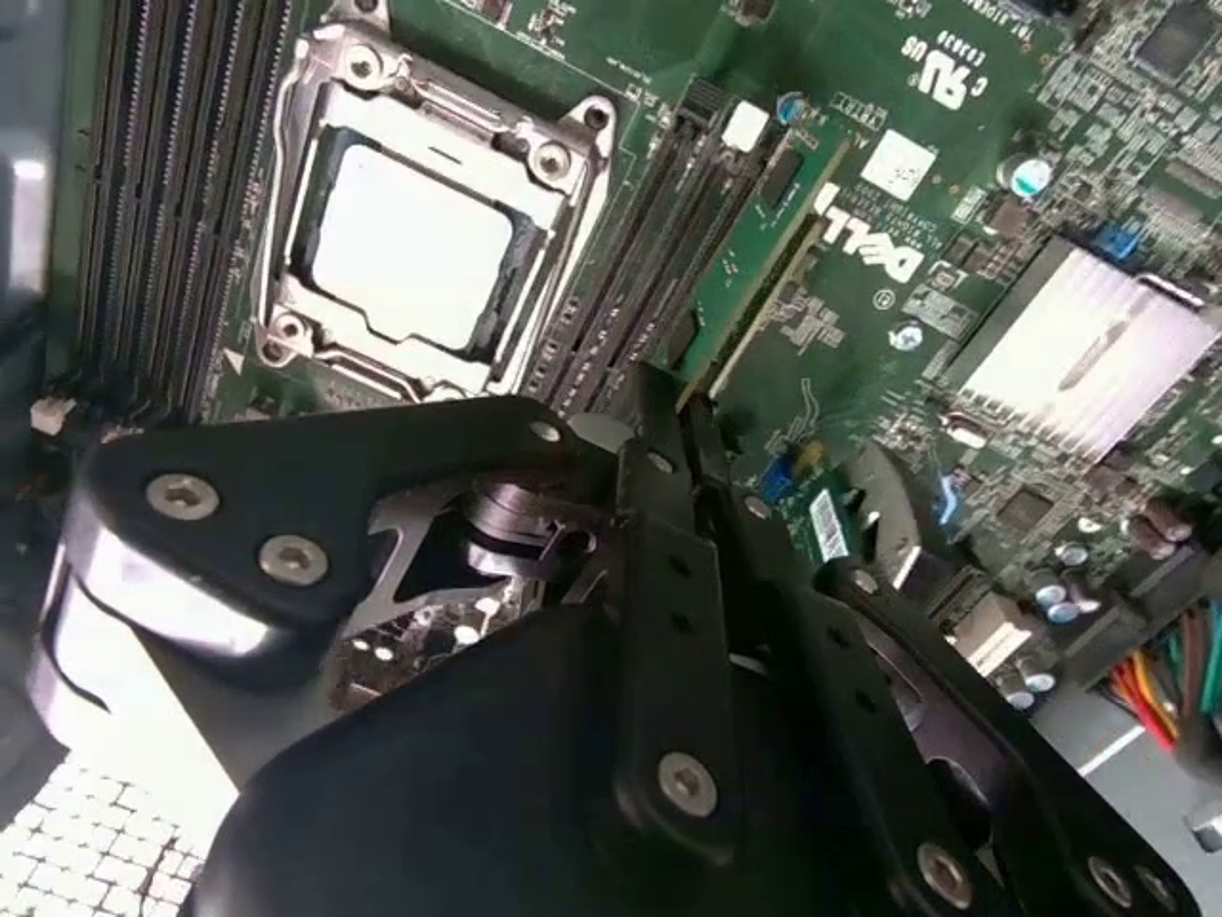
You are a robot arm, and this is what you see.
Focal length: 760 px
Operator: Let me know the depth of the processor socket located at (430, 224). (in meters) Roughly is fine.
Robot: Maybe 0.18 m.
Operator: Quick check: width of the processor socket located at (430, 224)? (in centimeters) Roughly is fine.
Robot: I'd estimate 8 cm.
